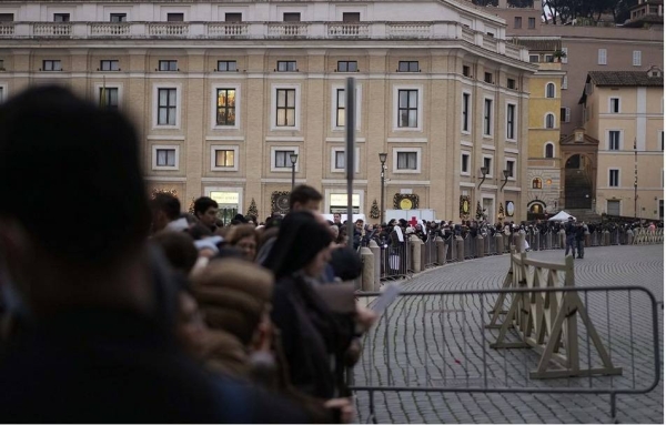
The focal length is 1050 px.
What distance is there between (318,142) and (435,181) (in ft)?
25.6

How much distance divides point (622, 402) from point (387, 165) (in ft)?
185

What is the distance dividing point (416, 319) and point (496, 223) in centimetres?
5481

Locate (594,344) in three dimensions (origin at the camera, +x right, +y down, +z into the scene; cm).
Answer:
(271, 137, 1085)

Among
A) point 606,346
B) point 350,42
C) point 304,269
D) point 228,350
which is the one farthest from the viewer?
point 350,42

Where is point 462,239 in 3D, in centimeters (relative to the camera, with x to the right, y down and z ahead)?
(536, 110, 4344)

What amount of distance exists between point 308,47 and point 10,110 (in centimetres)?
6504

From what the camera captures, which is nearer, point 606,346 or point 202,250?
point 202,250

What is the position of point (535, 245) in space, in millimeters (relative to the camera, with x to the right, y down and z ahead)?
(10856, 1785, 56125)

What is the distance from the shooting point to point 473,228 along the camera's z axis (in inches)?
1977

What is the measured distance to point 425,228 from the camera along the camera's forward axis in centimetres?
4831

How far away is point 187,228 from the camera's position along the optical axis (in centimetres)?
798

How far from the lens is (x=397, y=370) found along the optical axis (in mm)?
10867

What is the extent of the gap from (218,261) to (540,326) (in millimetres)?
9066

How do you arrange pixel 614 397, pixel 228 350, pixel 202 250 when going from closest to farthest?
pixel 228 350 < pixel 202 250 < pixel 614 397

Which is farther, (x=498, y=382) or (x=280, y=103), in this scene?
(x=280, y=103)

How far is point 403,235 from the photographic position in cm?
3775

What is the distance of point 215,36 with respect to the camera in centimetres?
6612

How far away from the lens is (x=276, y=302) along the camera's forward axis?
485 centimetres

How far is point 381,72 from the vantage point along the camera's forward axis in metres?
66.0

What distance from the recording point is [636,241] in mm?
66625

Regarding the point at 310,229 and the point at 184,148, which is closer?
the point at 310,229

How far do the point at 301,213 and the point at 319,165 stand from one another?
6053 cm
